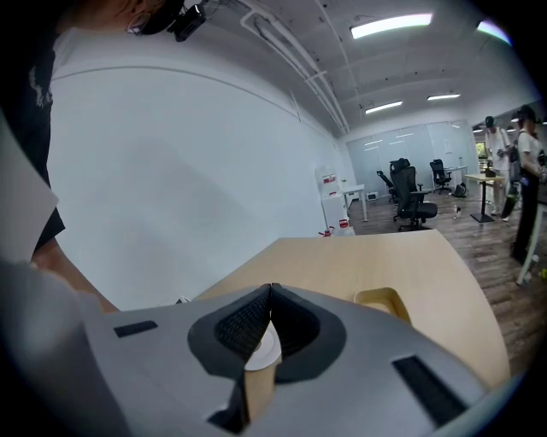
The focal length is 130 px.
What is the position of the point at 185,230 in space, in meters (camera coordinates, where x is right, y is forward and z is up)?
(-0.394, 0.512, -0.048)

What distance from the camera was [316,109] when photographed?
247.8 cm

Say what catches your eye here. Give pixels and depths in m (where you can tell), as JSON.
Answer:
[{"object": "plate", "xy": [265, 350]}, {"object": "shallow wooden tray", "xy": [381, 301], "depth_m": 0.235}]

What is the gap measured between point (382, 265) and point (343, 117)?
3.756 meters

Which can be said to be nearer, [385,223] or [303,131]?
[303,131]

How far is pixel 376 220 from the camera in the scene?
7.391 feet

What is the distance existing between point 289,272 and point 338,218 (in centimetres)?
147.4

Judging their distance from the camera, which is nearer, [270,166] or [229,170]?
[229,170]

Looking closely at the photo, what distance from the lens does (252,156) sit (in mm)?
865

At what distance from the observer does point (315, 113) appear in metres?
2.352

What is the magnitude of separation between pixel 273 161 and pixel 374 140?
424.9cm

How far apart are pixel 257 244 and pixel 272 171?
1.969ft

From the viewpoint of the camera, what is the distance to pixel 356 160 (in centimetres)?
358.0

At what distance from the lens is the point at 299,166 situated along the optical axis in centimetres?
139.1

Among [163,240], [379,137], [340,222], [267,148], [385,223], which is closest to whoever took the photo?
[163,240]

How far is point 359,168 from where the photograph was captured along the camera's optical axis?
362.1cm

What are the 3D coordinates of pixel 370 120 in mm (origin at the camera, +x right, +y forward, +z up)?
(3037, 2863, 3088)

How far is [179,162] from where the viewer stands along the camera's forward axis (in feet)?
1.640
